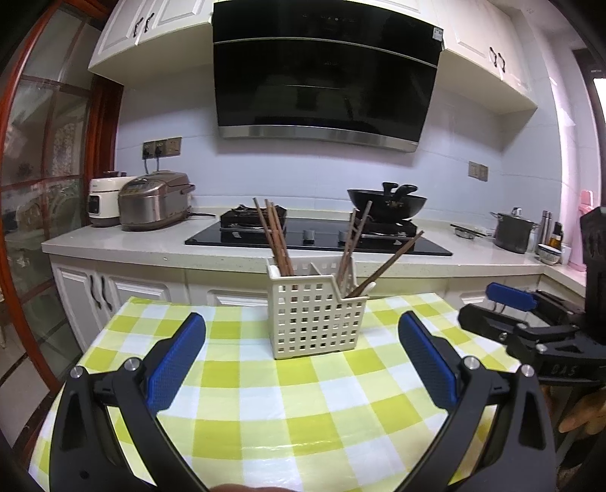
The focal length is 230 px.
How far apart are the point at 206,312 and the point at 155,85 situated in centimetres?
127.7

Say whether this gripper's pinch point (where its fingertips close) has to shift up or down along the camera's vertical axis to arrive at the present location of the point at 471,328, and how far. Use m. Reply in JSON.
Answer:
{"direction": "down", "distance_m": 0.019}

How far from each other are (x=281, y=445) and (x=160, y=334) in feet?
0.980

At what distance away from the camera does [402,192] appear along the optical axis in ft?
1.827

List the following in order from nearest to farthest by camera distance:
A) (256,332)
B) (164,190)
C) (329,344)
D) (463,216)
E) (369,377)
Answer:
(369,377) < (329,344) < (256,332) < (164,190) < (463,216)

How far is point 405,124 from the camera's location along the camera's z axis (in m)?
0.842

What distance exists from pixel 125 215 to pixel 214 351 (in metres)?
0.686

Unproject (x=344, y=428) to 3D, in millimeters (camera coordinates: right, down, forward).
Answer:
(51, 217, 218)

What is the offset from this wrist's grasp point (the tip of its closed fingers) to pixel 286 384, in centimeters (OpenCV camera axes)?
(-2.2, 15.7, 16.1)

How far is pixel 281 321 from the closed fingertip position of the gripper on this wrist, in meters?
0.203

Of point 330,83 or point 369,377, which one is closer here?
point 369,377

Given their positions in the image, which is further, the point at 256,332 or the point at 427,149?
the point at 427,149

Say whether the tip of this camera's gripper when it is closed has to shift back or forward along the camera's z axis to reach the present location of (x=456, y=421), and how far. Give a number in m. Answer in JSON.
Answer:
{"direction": "back", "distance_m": 0.092}

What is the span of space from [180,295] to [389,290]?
0.569m

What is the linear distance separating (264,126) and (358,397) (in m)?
0.982

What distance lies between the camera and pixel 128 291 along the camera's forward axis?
0.579 m

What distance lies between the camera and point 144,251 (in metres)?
0.523

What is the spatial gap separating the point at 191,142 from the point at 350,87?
78.4 cm

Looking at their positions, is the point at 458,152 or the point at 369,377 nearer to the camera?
the point at 369,377

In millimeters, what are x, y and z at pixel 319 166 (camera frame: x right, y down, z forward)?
(81, -387, 1037)

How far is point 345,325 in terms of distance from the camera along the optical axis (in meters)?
0.350

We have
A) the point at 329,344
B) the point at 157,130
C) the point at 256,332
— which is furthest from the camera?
the point at 157,130

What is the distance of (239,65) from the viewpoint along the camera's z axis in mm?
671

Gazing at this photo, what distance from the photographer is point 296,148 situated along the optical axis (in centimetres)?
100.9

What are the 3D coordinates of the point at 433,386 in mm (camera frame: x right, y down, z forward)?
(48, 50, 65)

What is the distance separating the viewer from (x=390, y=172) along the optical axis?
1.047 metres

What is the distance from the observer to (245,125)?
0.874 metres
